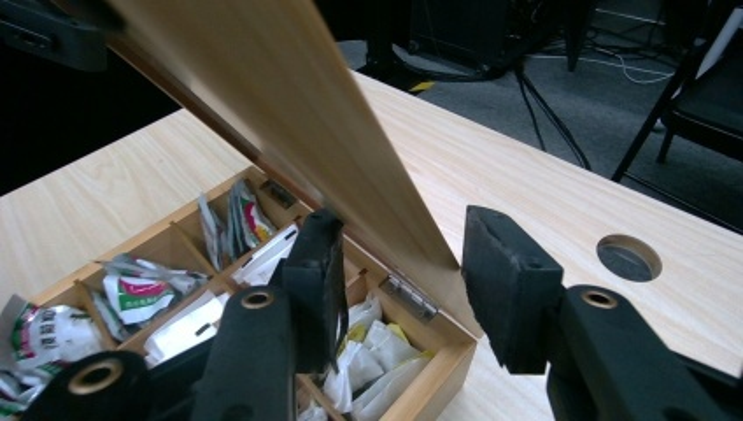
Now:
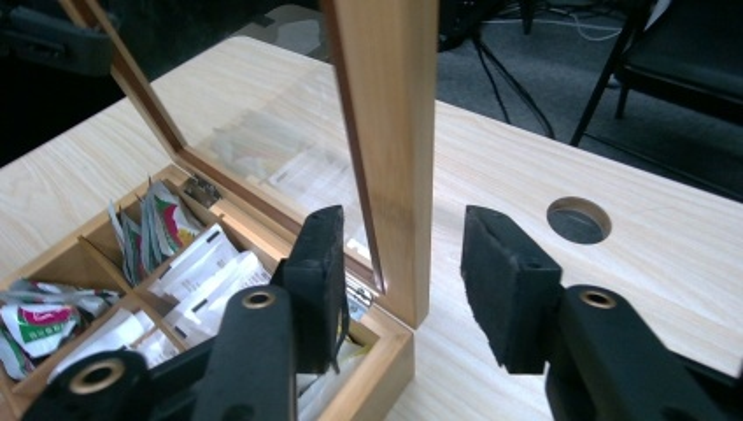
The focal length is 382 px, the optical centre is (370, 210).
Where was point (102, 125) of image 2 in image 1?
[177, 124]
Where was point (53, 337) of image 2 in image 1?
[146, 308]
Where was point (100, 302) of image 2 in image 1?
[192, 282]
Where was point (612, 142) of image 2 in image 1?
[652, 186]
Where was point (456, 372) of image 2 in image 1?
[503, 388]
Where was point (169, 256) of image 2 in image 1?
[251, 248]
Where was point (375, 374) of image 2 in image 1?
[442, 375]
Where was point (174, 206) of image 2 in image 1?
[252, 204]
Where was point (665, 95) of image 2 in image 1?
[713, 144]
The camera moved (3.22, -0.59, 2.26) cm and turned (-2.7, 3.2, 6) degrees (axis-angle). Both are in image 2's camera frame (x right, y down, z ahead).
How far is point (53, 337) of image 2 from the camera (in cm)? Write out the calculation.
Match in image 1: (146, 308)
Lens distortion: small
With the camera's turn undone = (146, 308) rotated by (2.7, -3.2, -6) degrees = (130, 316)
Parallax in x = 130 − 53 = 77 px
Pixels from centre = 130 − 370 = -240 px
Depth = (focal length × move right − pixels from centre × move ahead) / parallax = (382 × 3.22 − (-240) × 2.26) / 77 = (1230.04 − (-542.4)) / 77 = 1772.44 / 77 = 23.0 cm
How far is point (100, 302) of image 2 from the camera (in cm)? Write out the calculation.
Match in image 1: (192, 282)
Lens distortion: small
With the camera's turn undone = (192, 282) rotated by (2.7, -3.2, -6) degrees = (175, 285)
Parallax in x = 175 − 100 = 75 px
Pixels from centre = 175 − 370 = -195 px
Depth = (focal length × move right − pixels from centre × move ahead) / parallax = (382 × 3.22 − (-195) × 2.26) / 75 = (1230.04 − (-440.7)) / 75 = 1670.74 / 75 = 22.3 cm
